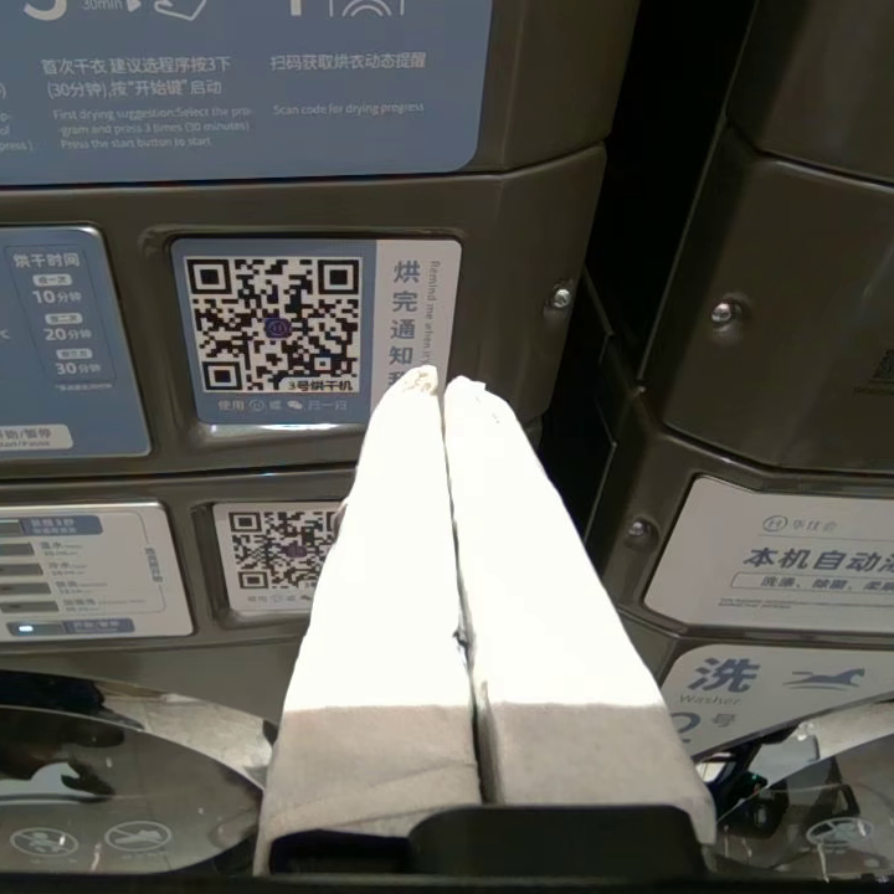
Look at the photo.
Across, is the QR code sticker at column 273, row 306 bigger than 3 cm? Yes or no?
Yes
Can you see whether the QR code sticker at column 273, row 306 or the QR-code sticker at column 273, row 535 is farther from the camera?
The QR-code sticker
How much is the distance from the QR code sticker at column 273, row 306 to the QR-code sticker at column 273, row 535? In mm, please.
129 mm
